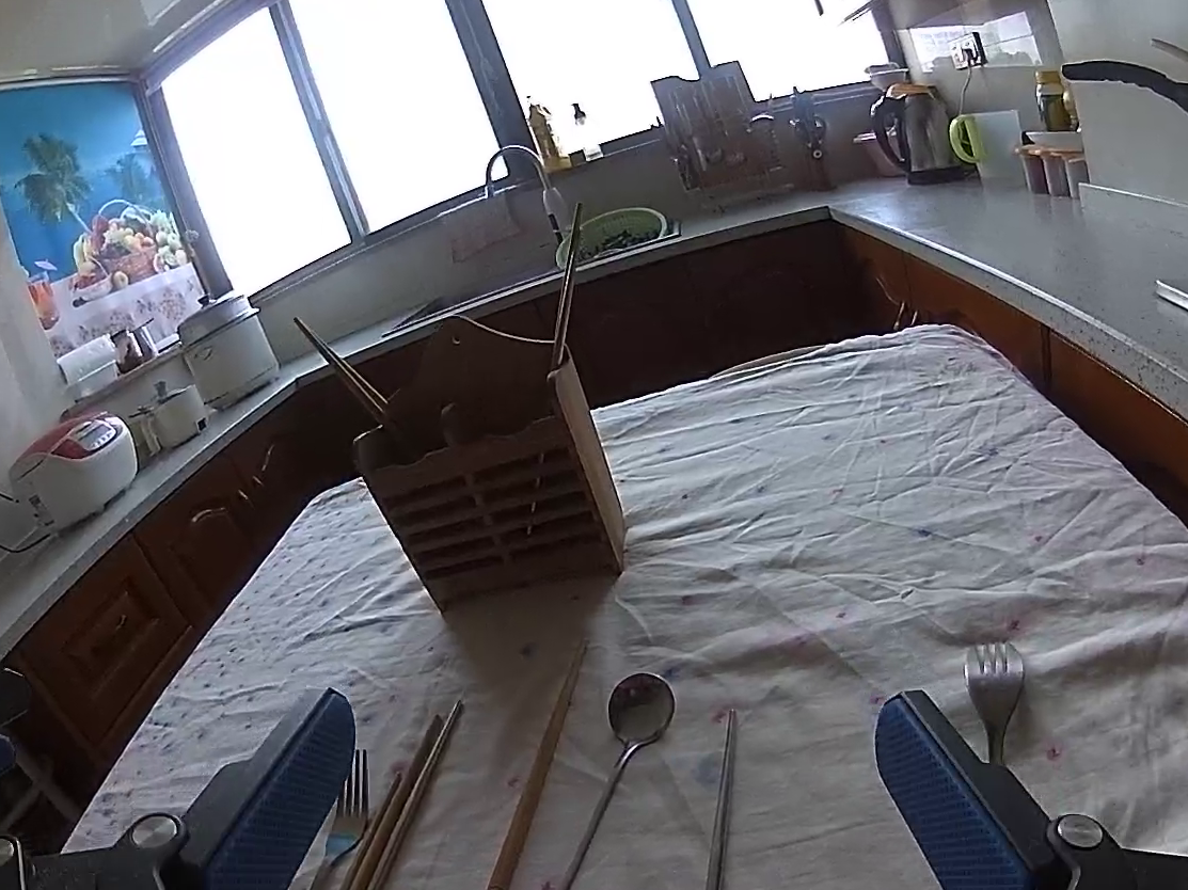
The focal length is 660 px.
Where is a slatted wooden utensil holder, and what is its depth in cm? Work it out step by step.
Pixel: (499, 508)
Edge pixels: (437, 329), (523, 584)
Span in pixels = √((523 - 437)² + (584 - 329)²) = 269 px
Real span ≈ 18.8 cm
Depth = focal length × real span / span in pixels = 660 × 18.8 / 269 = 46.1 cm
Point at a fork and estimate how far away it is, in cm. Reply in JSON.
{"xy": [350, 821], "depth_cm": 30.7}
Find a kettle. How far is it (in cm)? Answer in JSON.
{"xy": [914, 123], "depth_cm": 122.3}
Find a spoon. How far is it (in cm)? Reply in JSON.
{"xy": [640, 705], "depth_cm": 31.3}
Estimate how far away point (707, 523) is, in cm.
45.4
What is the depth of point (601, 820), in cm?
27.1
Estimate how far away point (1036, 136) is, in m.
0.78
